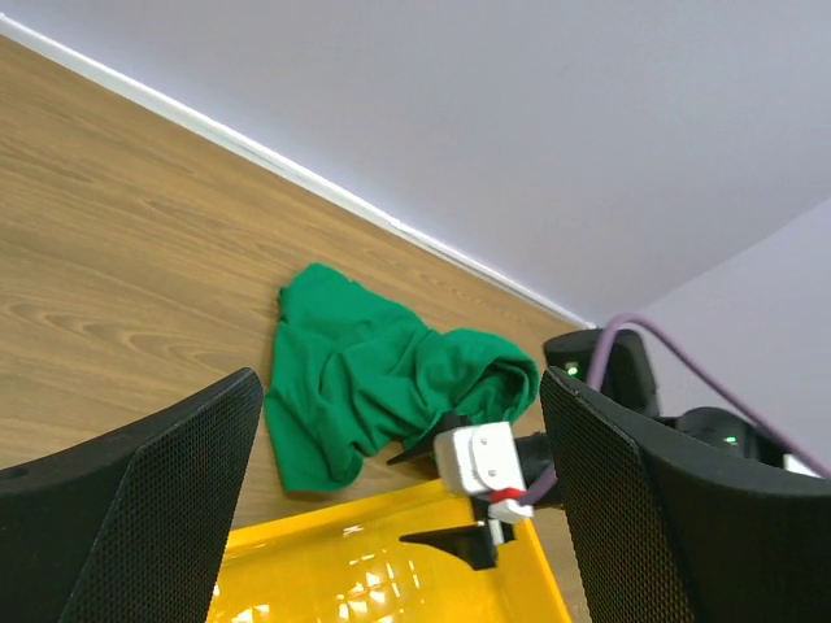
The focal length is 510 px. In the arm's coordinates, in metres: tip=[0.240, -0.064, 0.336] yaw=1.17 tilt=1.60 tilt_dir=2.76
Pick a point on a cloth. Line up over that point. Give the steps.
Cloth: at (365, 377)
Where the gripper would land: (114, 591)
Offset right in the image ≈ 0.162 m
Offset up in the image ≈ 0.224 m
Image right, in the arm's axes = (cos(yaw), sin(yaw)) = (cos(1.17), sin(1.17)) = (0.390, 0.921)
Image up, in the arm's axes = (-sin(yaw), cos(yaw)) = (-0.921, 0.390)
Move = offset right × image right + offset up × image up = 0.162 × (0.390, 0.921) + 0.224 × (-0.921, 0.390) = (-0.143, 0.237) m
Target = tip + move = (0.240, -0.064) + (-0.143, 0.237) = (0.097, 0.173) m
Length of the move = √((-0.143)² + 0.237²) = 0.277 m
Lined up before moving (within 0.02 m)? 0.277 ≥ 0.02, so no
